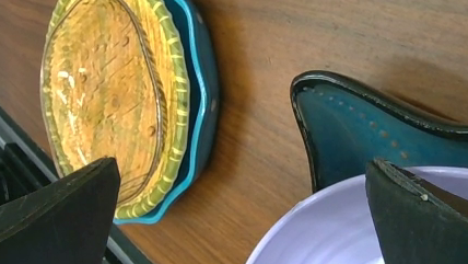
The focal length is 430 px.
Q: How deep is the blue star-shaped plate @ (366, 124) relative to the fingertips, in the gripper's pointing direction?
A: roughly 2.4 centimeters
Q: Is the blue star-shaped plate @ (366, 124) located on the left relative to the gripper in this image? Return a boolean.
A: false
